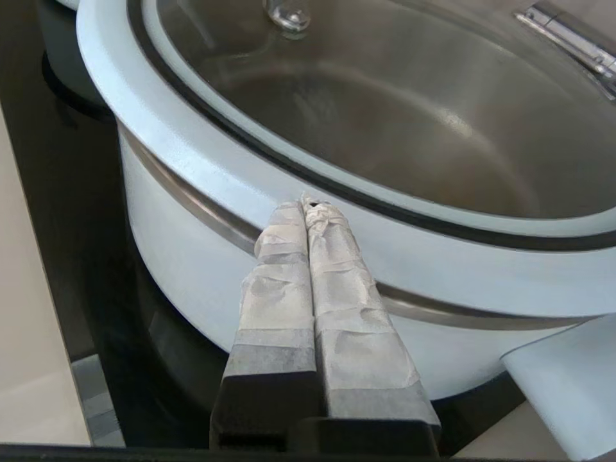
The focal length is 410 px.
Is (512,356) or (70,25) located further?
(70,25)

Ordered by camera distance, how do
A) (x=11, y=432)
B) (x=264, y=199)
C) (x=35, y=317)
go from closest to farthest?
(x=264, y=199), (x=11, y=432), (x=35, y=317)

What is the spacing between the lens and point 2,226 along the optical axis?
249 millimetres

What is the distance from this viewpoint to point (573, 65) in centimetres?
32.6

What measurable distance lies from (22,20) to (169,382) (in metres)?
0.429

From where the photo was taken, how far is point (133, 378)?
209mm

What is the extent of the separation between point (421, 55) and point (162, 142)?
30.3 centimetres

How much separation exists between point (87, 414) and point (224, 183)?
0.141 meters

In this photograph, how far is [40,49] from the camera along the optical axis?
1.255 ft

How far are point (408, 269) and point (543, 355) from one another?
0.289 ft

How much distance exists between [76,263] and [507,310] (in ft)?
0.765

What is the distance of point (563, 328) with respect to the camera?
189mm

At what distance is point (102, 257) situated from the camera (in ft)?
0.825

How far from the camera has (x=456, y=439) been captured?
242 millimetres

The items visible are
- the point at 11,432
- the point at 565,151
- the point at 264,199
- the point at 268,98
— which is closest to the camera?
the point at 264,199

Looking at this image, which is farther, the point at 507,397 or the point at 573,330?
the point at 507,397

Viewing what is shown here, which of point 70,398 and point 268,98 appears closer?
point 70,398

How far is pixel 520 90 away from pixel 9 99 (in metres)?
0.422

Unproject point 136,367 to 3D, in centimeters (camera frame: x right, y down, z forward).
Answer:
(-9.2, 7.3, 21.4)

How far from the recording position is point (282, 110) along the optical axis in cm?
36.5

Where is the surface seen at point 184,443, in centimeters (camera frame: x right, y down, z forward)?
(-6.1, 10.4, 19.8)

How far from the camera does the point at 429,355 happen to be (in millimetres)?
181

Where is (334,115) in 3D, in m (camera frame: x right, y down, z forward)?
(0.023, -0.105, 0.380)
